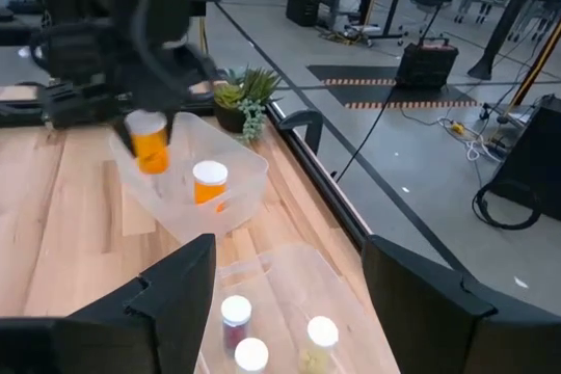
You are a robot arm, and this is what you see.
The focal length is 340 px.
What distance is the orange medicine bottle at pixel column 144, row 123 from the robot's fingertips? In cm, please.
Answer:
28.9
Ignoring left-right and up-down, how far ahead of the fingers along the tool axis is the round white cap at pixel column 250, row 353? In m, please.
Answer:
0.110
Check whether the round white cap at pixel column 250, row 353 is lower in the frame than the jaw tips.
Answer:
yes
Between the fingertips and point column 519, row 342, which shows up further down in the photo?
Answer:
point column 519, row 342
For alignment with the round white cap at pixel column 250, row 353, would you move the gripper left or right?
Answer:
left
